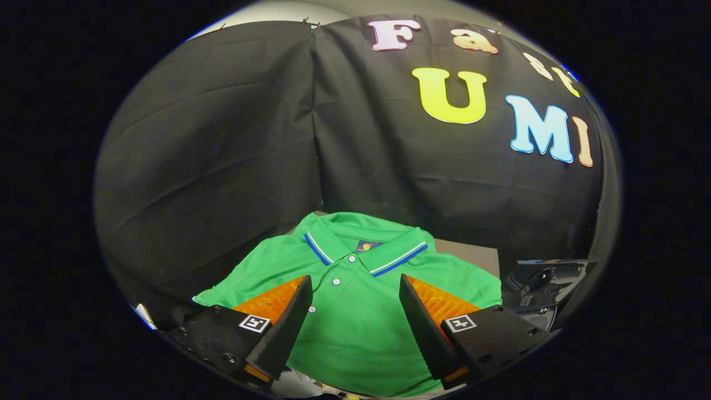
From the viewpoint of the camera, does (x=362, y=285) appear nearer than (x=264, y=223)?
Yes

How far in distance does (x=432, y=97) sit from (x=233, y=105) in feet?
2.528

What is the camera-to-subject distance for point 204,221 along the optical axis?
18.13 inches

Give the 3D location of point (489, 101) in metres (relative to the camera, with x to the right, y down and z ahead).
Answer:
(0.532, -0.506, 0.478)

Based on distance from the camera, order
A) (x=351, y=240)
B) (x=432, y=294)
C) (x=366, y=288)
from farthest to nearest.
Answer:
(x=351, y=240) → (x=366, y=288) → (x=432, y=294)

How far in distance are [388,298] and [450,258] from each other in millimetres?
108

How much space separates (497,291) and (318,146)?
85.4 centimetres

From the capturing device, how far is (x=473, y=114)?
0.543 metres

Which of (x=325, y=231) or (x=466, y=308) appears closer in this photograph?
(x=466, y=308)

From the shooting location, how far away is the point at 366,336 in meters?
0.142

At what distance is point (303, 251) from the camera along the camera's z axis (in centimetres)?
26.8

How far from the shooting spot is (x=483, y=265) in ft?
0.725

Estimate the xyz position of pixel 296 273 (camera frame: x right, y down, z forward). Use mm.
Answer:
(-88, 103, 224)

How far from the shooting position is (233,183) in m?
0.527

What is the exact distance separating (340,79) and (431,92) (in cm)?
40.8

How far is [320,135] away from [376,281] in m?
0.756

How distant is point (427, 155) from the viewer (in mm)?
702

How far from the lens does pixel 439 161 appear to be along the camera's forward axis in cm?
69.2

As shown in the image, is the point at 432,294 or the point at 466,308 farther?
the point at 432,294

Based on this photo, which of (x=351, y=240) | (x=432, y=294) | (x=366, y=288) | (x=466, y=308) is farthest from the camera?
(x=351, y=240)

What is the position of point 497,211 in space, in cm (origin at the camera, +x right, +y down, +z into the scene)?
(61.1, 2.2, 65.0)

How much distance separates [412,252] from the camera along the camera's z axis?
0.800 feet

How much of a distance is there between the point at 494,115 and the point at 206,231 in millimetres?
1223
